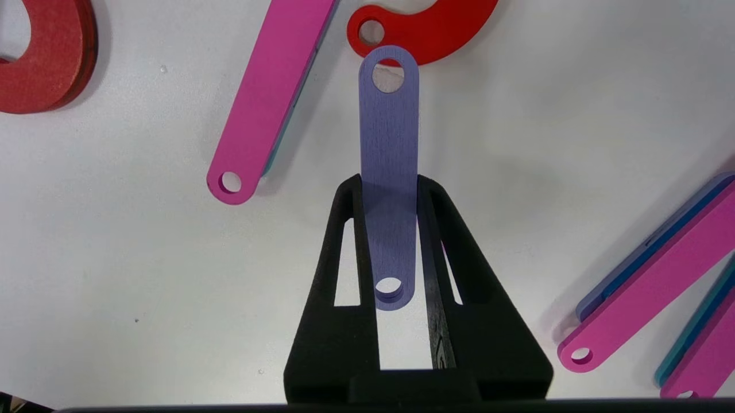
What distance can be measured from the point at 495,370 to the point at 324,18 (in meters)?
0.12

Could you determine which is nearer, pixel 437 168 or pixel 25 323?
pixel 437 168

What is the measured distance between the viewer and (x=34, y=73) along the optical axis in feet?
0.48

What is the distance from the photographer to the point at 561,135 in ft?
0.49

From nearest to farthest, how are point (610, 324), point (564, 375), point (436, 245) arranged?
point (436, 245)
point (610, 324)
point (564, 375)

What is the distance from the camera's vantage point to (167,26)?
14.6cm

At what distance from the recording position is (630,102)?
0.471 ft

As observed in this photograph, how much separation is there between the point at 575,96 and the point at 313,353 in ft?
0.45

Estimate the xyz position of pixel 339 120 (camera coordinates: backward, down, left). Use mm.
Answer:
(-153, -34, 10)

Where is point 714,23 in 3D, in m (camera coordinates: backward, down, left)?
(-0.134, -0.066, -0.127)

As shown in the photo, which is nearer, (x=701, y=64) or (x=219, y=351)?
(x=701, y=64)

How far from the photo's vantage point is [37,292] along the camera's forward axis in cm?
19.0

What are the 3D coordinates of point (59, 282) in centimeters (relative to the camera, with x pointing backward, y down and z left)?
(-18.7, 4.0, 15.6)

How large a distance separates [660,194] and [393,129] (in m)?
0.12

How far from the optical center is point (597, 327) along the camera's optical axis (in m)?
0.16

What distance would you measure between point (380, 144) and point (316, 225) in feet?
0.21

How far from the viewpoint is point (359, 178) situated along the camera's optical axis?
126 millimetres

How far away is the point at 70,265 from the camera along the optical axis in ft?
0.60

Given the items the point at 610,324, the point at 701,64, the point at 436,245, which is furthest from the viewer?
the point at 610,324

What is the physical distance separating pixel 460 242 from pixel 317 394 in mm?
54

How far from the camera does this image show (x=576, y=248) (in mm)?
164

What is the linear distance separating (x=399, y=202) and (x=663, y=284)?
123 mm

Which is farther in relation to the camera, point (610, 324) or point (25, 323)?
point (25, 323)
